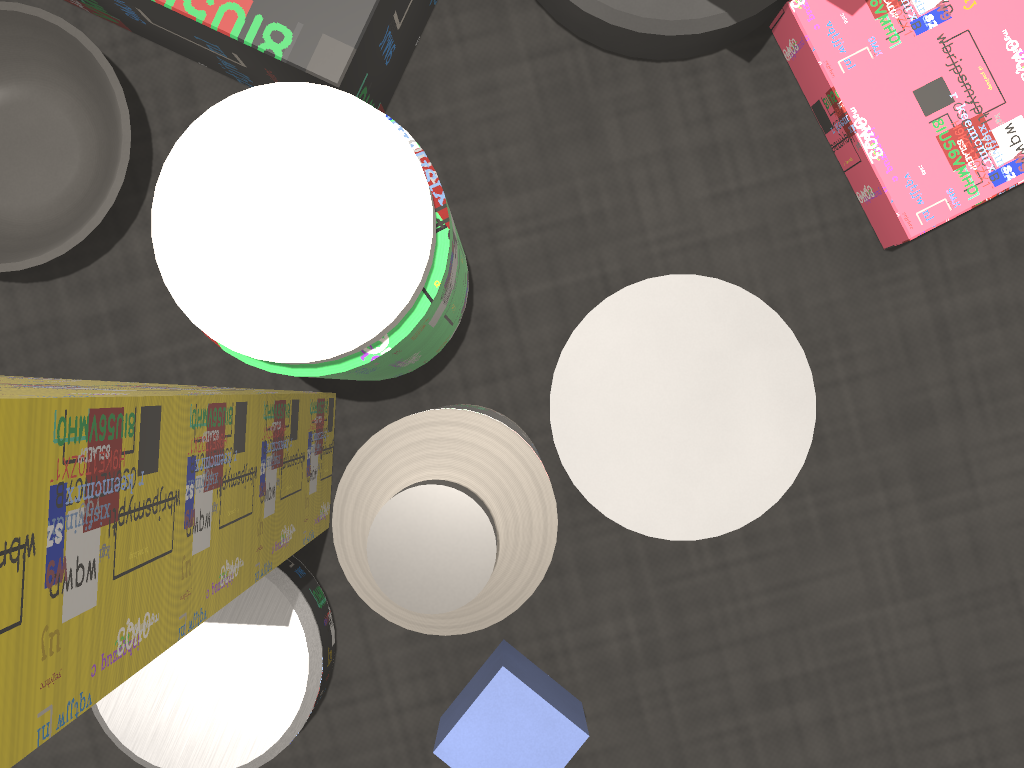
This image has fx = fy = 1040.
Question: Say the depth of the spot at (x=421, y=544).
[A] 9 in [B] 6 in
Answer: [A]

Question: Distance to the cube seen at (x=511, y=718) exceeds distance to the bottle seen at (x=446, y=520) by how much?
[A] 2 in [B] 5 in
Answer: [B]

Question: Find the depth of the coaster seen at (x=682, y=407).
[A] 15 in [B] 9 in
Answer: [A]

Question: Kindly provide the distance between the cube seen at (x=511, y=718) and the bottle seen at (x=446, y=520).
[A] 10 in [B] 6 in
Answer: [B]

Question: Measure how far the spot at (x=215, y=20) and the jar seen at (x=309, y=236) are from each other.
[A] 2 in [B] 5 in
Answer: [B]

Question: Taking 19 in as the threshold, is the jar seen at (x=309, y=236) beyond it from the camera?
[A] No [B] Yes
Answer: [A]

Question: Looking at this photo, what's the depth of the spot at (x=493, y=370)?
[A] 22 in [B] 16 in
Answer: [B]

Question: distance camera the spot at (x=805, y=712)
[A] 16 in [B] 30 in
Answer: [A]

